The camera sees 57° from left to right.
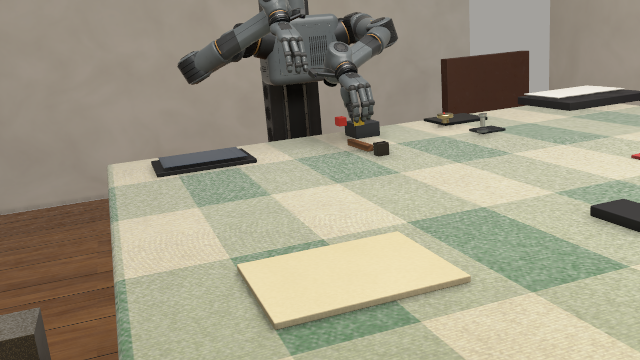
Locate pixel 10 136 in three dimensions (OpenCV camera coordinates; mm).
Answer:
(-2172, -305, 4141)

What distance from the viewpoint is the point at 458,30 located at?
5187 millimetres

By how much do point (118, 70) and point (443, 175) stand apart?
140.38 inches

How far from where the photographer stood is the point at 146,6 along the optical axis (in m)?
4.27

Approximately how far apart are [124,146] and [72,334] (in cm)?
229.9

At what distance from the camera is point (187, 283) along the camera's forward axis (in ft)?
2.69

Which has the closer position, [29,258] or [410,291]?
[410,291]

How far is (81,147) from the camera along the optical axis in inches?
169.92

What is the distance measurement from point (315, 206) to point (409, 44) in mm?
4175

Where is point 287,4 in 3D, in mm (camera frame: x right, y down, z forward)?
(-98, -527, 1772)

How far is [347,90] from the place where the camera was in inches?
62.96

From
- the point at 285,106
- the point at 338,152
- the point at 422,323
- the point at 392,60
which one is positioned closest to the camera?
the point at 422,323

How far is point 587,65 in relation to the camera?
396.8cm

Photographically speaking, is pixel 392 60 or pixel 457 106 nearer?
pixel 457 106

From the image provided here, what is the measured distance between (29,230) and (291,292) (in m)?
3.55

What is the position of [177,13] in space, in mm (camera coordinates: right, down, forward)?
(-1052, -1229, 4356)

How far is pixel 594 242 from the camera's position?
0.85m

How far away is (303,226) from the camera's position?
1021 millimetres

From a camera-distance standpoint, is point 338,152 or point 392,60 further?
point 392,60

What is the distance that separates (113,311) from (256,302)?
198.8 centimetres

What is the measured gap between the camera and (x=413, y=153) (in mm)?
1525

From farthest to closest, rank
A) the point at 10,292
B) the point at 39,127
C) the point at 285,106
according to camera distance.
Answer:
the point at 39,127 > the point at 10,292 > the point at 285,106

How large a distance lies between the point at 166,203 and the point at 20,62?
11.259 feet
